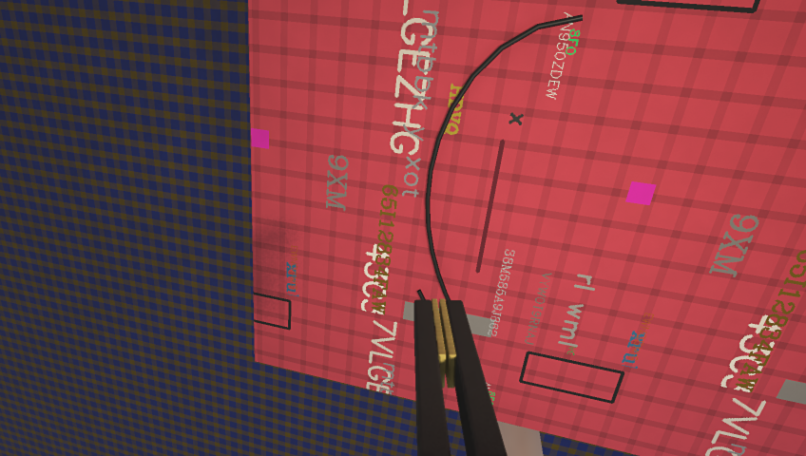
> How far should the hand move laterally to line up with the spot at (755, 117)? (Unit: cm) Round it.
Right: 25 cm.
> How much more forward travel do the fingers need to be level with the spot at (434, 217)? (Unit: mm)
Approximately 241 mm.
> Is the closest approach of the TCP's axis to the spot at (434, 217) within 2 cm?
No.
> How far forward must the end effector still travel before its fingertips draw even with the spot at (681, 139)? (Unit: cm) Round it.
Approximately 20 cm.
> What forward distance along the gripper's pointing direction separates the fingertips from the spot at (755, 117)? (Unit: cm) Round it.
Approximately 19 cm.
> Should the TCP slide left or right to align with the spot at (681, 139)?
Right.
